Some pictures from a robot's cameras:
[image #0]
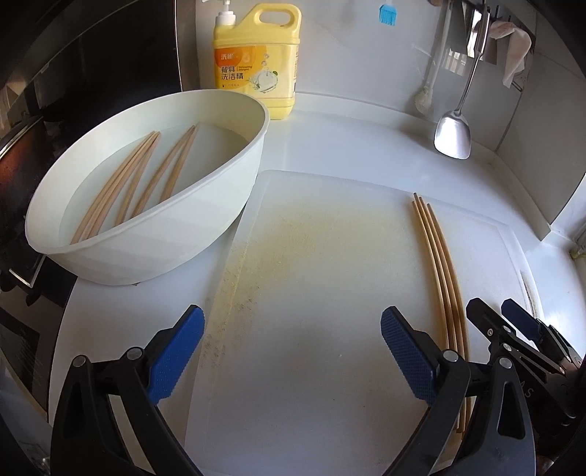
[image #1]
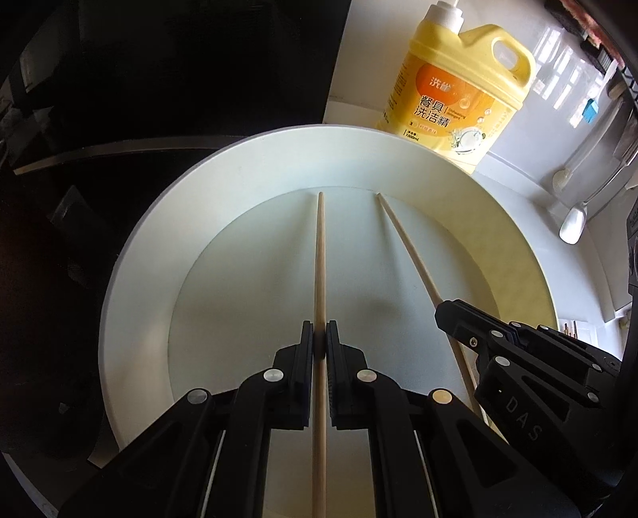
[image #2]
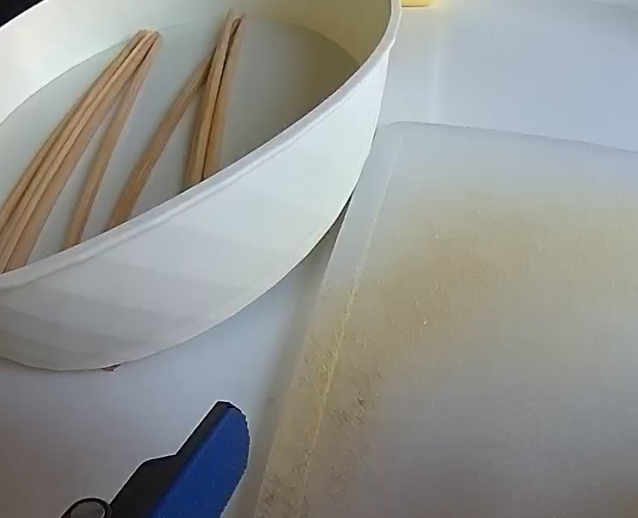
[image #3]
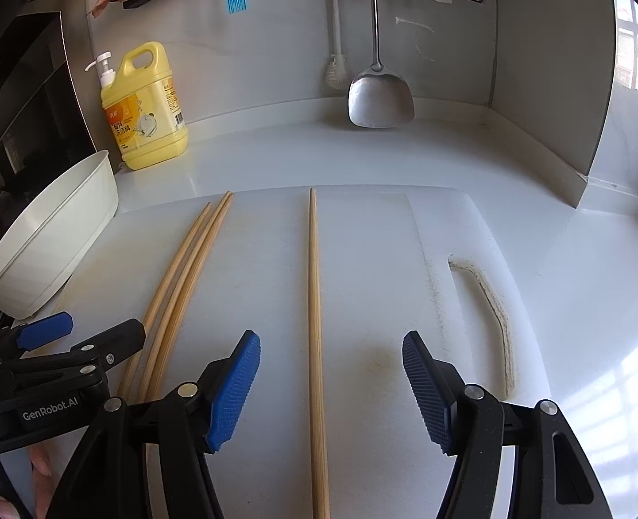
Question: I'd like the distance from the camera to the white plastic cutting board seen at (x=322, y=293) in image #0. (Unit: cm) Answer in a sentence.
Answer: The range from the camera to the white plastic cutting board seen at (x=322, y=293) in image #0 is 15.6 cm.

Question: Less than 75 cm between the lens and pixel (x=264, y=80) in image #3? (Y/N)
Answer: Y

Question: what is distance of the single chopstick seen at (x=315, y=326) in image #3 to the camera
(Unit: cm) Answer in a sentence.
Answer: Judging by eye, the single chopstick seen at (x=315, y=326) in image #3 is 13.8 cm from the camera.

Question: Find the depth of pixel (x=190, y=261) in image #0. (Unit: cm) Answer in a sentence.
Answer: The estimated depth of pixel (x=190, y=261) in image #0 from the camera is 17.2 cm.

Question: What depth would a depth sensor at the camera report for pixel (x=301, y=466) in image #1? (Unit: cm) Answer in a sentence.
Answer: Relative to the camera, pixel (x=301, y=466) in image #1 sits at a depth of 10.6 cm.

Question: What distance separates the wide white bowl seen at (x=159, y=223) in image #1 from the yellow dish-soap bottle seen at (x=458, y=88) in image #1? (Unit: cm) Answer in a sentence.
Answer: The vector from the wide white bowl seen at (x=159, y=223) in image #1 to the yellow dish-soap bottle seen at (x=458, y=88) in image #1 has a length of 26.0 cm.

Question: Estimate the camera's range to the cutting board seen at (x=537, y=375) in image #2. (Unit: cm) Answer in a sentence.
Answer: Judging by eye, the cutting board seen at (x=537, y=375) in image #2 is 15.7 cm from the camera.

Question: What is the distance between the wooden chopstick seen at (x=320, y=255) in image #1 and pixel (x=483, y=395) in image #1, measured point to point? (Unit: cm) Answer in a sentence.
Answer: The distance separating the wooden chopstick seen at (x=320, y=255) in image #1 and pixel (x=483, y=395) in image #1 is roughly 12.3 cm.

